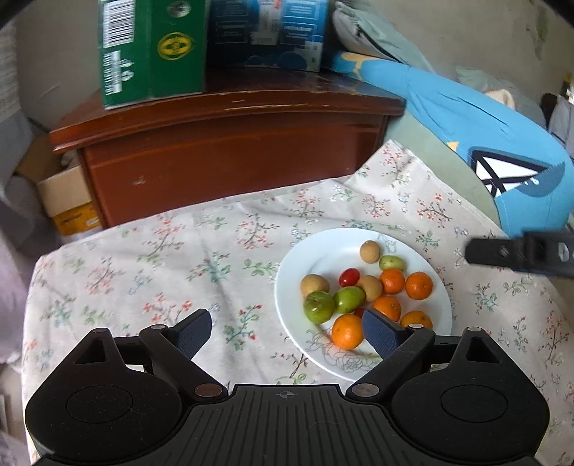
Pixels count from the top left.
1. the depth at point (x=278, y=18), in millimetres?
about 374 millimetres
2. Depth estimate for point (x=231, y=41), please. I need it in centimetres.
about 41.0 centimetres
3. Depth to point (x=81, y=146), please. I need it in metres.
about 0.213 metres
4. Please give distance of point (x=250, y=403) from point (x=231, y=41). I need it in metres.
about 0.581 metres
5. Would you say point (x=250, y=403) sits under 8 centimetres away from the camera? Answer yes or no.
yes
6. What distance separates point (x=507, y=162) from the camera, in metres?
about 0.236 metres
